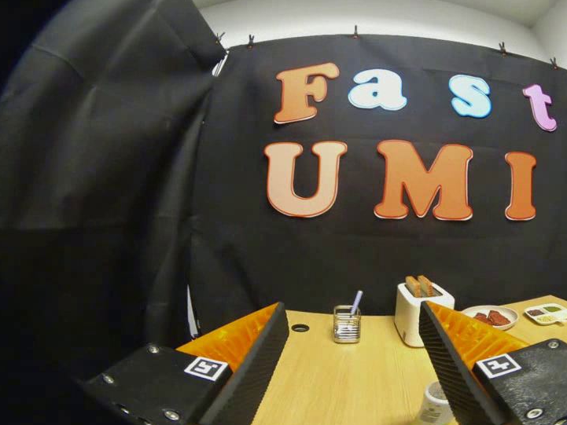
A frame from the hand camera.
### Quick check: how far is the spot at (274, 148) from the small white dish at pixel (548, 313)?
1.211m.

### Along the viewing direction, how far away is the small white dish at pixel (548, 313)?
0.429m.

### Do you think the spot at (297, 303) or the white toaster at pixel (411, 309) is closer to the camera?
The white toaster at pixel (411, 309).

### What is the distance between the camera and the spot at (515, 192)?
0.688m.

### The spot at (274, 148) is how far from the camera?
0.946m.

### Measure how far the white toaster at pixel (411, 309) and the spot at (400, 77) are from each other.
0.997m.

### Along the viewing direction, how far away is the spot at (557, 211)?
0.618m.

